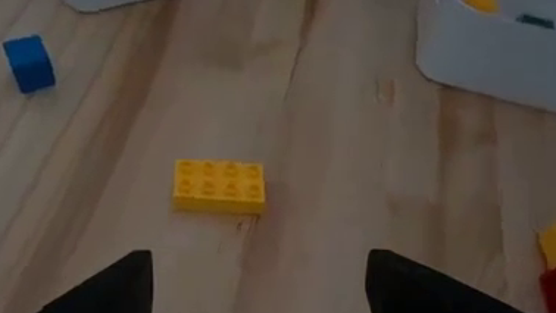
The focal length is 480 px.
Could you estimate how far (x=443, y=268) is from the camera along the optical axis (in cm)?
34.9

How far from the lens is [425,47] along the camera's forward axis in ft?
1.48

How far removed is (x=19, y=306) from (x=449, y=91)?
15.51 inches

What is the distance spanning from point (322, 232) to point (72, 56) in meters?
0.26

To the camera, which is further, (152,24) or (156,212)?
(152,24)

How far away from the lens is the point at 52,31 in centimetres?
41.6

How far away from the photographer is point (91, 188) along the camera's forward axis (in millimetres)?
332

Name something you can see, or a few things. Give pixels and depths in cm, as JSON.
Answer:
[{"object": "yellow brick", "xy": [218, 187], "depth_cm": 33.1}]

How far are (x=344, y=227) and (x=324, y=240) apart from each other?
0.02 metres

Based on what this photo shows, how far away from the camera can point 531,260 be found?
0.37 meters

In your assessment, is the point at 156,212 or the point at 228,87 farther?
the point at 228,87

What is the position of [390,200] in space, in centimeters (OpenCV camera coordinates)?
(8.5, 3.4, 37.6)

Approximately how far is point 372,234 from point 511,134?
6.87 inches

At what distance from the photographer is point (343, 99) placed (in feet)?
1.41

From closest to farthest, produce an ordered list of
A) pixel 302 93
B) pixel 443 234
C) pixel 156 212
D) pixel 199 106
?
pixel 156 212
pixel 443 234
pixel 199 106
pixel 302 93

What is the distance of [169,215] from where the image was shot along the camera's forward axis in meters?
0.33

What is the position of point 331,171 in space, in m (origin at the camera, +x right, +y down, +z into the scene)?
(0.041, 0.012, 0.381)

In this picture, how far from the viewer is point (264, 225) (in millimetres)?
342
